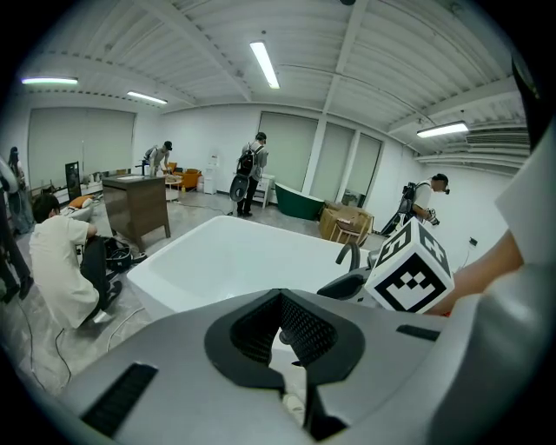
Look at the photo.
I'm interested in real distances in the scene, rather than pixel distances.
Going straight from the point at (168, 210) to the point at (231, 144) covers 8.1ft.
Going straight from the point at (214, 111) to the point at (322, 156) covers 11.3ft.
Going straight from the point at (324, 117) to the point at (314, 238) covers 11.4ft.
